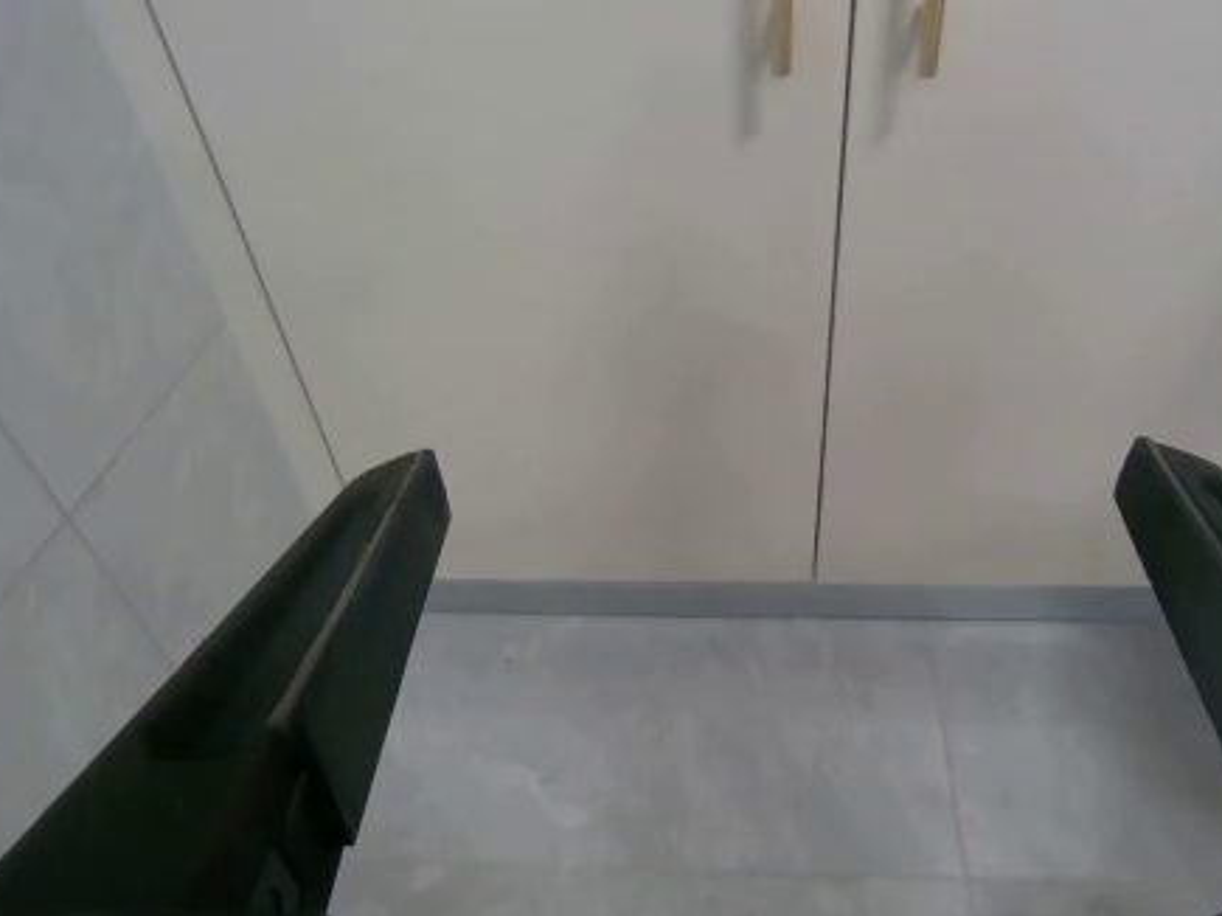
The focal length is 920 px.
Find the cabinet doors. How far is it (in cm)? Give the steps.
Pixel: (821, 254)
Opposite edges: (268, 290), (830, 290)
Span in pixels = 830 - 268 = 562 px
Actual span: about 39.7 cm
Depth = focal length * actual span / span in pixels = 920 * 39.7 / 562 = 65.0 cm
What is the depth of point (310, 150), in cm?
57.7
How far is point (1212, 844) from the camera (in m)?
0.800
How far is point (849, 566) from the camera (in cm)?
86.1
